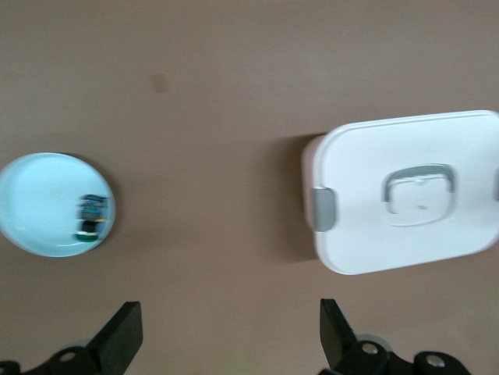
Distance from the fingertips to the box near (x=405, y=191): 39 centimeters.
